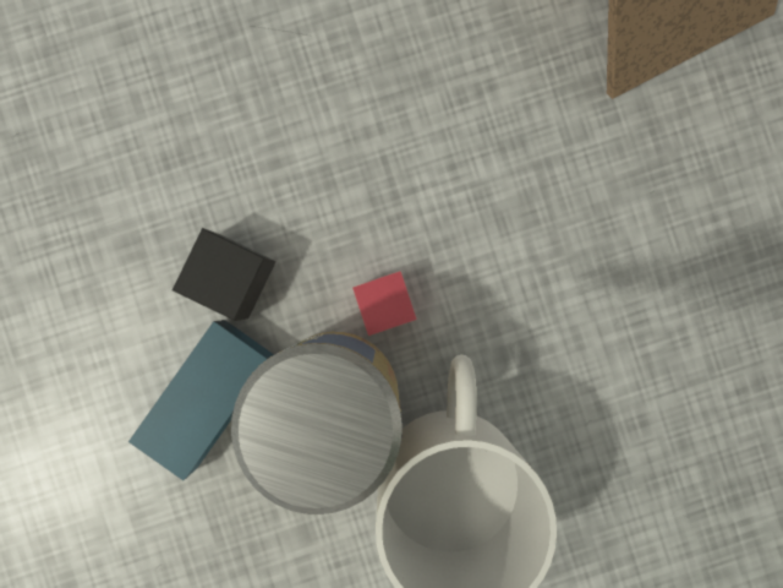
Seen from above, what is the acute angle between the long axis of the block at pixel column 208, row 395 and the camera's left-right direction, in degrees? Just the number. 55
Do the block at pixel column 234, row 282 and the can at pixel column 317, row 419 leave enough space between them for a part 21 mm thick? yes
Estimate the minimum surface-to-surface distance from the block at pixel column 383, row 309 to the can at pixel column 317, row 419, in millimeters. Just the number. 4
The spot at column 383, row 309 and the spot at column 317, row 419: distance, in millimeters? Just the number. 98
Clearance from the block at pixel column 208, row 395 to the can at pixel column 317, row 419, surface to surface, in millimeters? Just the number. 4
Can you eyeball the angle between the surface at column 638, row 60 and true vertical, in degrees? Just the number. 33
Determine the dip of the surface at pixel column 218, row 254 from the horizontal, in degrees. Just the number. 0
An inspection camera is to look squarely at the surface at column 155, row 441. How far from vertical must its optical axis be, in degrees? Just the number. 0
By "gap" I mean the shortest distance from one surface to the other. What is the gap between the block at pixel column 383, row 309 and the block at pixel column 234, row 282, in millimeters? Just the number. 49
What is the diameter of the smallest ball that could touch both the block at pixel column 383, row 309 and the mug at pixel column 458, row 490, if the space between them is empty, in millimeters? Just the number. 30
